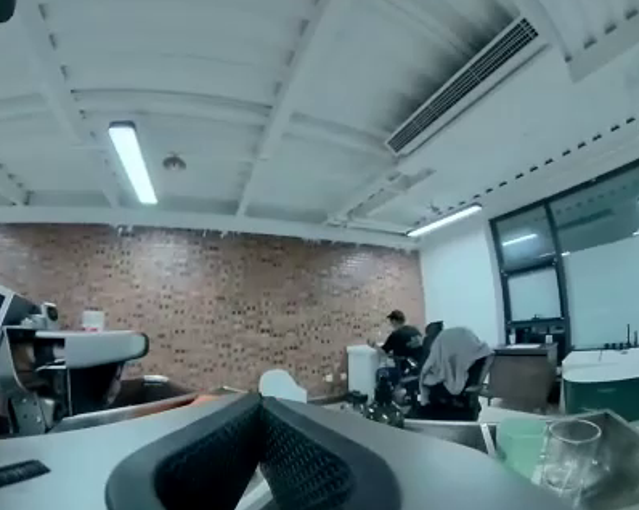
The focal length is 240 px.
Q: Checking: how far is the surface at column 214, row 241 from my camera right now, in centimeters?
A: 377.1 cm from the camera.
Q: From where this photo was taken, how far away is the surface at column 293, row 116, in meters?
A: The camera is 2.373 m from the surface at column 293, row 116.
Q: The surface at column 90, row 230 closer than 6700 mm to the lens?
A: Yes.
